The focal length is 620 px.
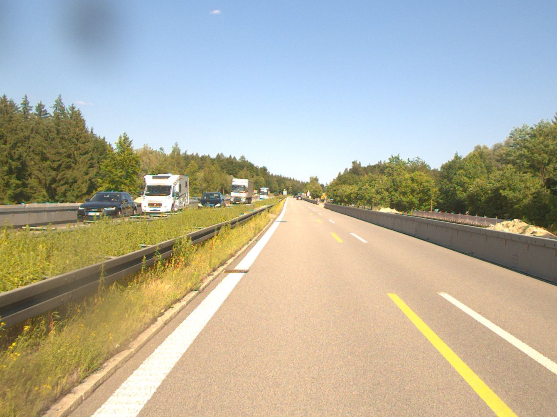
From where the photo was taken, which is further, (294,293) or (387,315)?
(294,293)

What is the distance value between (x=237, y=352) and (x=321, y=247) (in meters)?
13.2

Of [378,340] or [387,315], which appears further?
[387,315]

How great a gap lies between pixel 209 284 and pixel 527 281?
19.4ft

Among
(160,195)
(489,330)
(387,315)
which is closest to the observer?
(489,330)

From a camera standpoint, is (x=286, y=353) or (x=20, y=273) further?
(x=286, y=353)

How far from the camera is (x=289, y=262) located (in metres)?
15.1

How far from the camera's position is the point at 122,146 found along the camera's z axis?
241ft

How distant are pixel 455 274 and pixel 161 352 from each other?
313 inches

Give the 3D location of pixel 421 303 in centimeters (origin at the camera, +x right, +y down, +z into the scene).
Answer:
(213, 136, 922)

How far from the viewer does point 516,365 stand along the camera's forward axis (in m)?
5.72

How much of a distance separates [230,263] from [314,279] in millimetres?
3128

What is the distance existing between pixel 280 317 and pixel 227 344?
1587 millimetres

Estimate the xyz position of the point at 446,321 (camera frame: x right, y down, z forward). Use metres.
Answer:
(2.11, 1.36, 7.75)

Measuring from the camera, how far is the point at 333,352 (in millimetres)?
6186

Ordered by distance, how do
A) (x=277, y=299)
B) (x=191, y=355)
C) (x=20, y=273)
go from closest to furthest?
(x=20, y=273), (x=191, y=355), (x=277, y=299)

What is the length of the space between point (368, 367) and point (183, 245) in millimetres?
6386

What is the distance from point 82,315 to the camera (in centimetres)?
695

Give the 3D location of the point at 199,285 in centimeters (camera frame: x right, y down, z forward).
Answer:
(-125, 117, 1007)

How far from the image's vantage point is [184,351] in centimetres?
631

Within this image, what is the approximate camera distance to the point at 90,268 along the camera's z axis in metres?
6.93

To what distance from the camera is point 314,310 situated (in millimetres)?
8654

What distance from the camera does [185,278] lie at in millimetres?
10390
